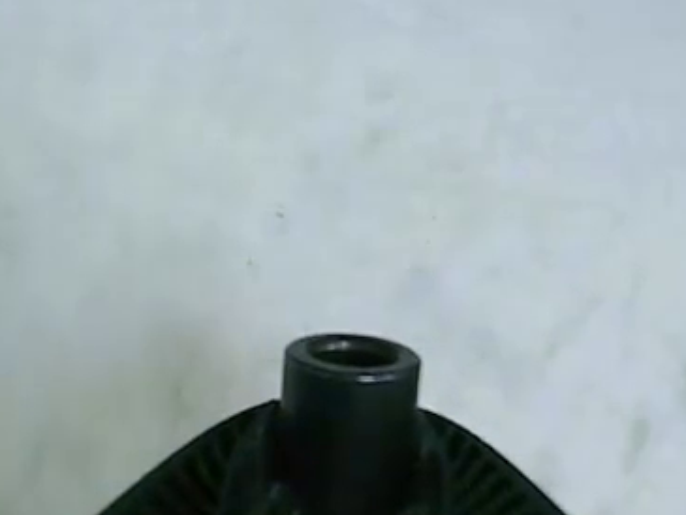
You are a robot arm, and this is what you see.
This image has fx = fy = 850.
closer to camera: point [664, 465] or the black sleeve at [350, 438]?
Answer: black sleeve at [350, 438]
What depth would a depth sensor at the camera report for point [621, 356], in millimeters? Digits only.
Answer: 222
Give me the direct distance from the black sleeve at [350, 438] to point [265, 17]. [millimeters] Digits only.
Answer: 173
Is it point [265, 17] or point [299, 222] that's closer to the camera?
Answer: point [299, 222]
